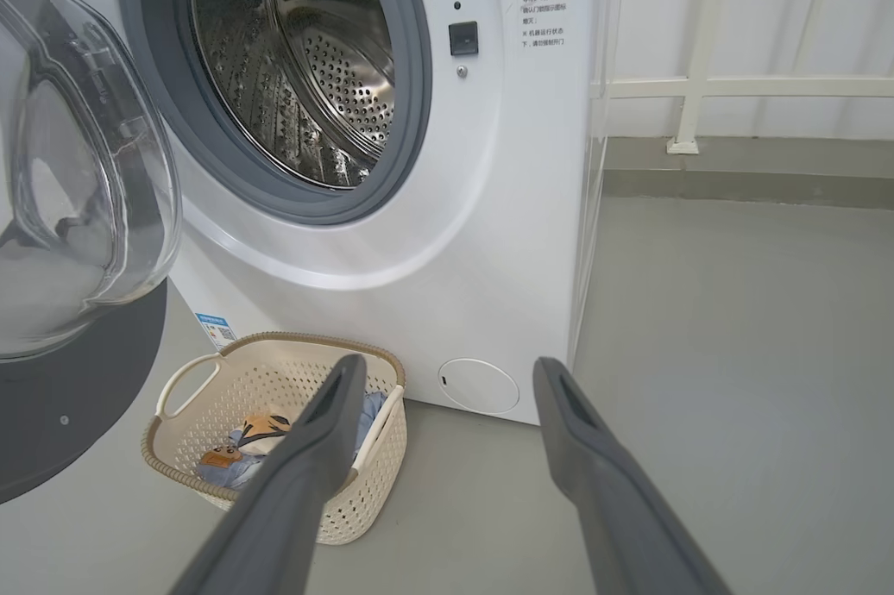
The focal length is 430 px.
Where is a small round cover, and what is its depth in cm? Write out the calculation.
Pixel: (478, 386)
Endpoints: (437, 376), (519, 396)
Span in pixels = √((519 − 437)² + (396 − 376)²) = 84 px
Actual span ≈ 10.4 cm
Depth = focal length × actual span / span in pixels = 430 × 10.4 / 84 = 53.2 cm
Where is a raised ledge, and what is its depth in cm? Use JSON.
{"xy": [791, 162], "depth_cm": 90.9}
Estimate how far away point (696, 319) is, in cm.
67.7
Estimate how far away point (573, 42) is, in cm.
27.2
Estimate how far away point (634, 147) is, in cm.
107.1
